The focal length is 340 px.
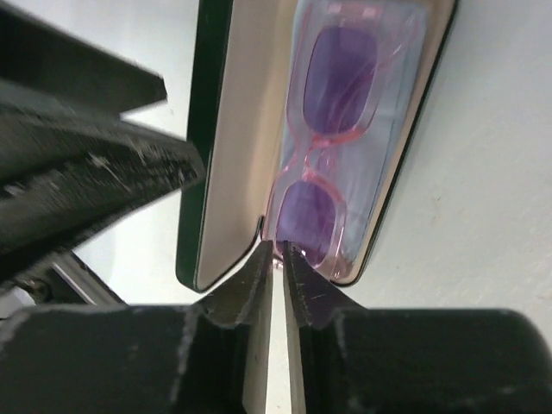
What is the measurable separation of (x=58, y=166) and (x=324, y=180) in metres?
0.123

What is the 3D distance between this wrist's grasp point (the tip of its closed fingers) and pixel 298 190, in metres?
0.051

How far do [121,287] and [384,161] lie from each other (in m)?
0.301

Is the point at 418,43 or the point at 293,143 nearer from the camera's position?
the point at 418,43

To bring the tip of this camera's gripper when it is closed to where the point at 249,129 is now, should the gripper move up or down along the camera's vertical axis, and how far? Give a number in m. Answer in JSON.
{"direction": "up", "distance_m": 0.056}

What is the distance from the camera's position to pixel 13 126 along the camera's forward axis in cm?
8.3

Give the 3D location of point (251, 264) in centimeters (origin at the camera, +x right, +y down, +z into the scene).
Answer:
(-1.0, 1.8, 11.3)

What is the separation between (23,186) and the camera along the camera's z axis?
92 millimetres

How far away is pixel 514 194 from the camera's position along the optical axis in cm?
15.6

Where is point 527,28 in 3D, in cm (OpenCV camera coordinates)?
(10.3, -7.5, 13.9)

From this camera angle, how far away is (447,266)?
7.10 inches

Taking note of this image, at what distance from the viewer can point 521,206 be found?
15.6 centimetres

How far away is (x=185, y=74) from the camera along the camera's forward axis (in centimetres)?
23.5

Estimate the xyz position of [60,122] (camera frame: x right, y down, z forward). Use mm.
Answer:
(-57, -23, 87)

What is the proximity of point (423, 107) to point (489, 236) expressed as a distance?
72 millimetres

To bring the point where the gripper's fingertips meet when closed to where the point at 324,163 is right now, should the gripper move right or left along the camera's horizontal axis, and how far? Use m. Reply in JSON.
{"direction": "right", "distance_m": 0.025}

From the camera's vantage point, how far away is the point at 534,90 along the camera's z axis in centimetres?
14.3

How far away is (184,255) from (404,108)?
4.97 inches

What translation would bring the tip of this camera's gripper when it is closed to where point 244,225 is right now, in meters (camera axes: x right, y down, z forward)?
(-0.020, -0.007, 0.051)

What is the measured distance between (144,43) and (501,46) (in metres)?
0.228

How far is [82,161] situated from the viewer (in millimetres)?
95

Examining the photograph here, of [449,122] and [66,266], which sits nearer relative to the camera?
[449,122]

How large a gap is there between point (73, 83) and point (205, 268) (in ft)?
0.345

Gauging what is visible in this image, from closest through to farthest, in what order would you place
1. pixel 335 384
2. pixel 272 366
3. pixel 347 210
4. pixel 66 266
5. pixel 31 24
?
pixel 335 384 < pixel 31 24 < pixel 347 210 < pixel 272 366 < pixel 66 266

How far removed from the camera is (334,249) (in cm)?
19.1

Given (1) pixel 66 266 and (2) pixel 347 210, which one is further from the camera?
(1) pixel 66 266

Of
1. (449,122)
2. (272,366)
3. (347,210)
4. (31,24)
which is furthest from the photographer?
(272,366)
